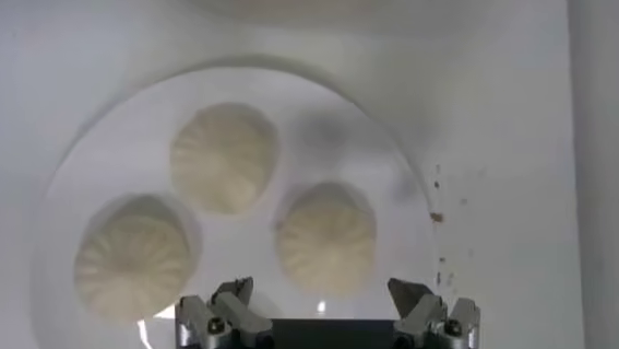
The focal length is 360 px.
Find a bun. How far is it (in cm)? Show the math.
Position in the image: (326, 239)
Opposite edges: (297, 285), (359, 202)
Size in pixels = sqrt((359 - 297)^2 + (285 - 202)^2) = 104 px
True size ≈ 8.9 cm
Depth = focal length * true size / size in pixels = 360 * 8.9 / 104 = 30.8 cm
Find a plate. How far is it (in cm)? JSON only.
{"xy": [94, 162], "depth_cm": 27.3}
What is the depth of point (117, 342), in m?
0.28
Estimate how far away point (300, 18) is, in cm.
32.3
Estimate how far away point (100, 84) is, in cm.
29.7
